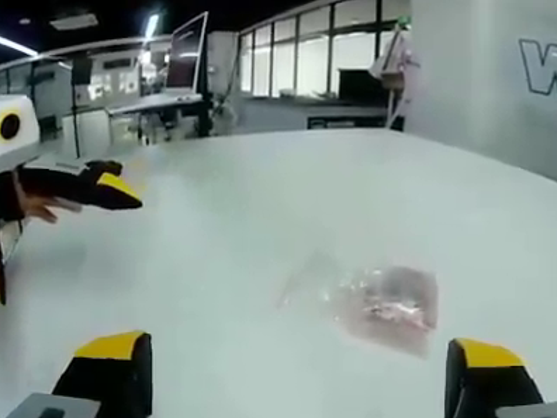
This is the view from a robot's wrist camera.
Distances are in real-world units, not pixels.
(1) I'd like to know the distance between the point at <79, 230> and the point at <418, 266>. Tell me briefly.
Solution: Roughly 409 millimeters.
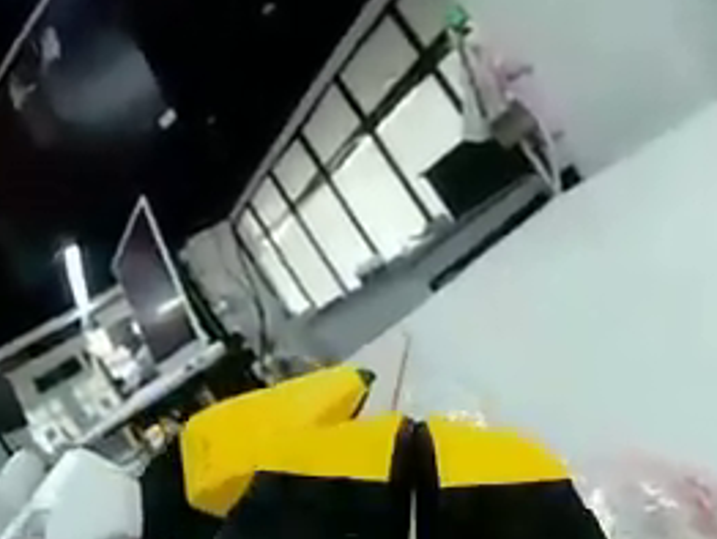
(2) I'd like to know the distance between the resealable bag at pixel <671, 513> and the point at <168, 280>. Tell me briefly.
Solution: Roughly 777 millimeters.
